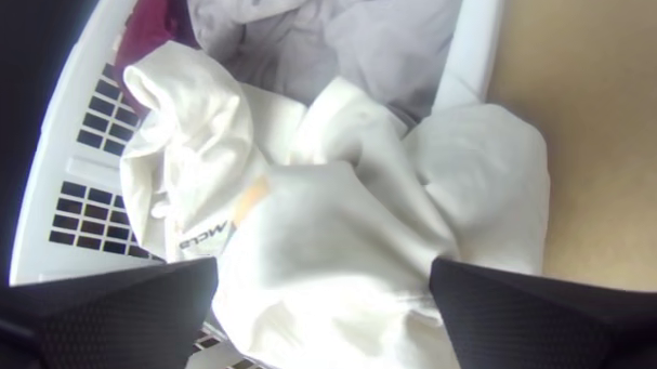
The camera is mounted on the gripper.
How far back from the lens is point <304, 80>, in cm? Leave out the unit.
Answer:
36.1
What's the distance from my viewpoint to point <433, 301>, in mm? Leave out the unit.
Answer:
105
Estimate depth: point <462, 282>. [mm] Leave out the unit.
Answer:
89
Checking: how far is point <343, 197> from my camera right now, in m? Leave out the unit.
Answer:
0.116
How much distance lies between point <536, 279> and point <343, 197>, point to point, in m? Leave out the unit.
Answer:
0.064
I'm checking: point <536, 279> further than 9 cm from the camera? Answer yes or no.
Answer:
No.
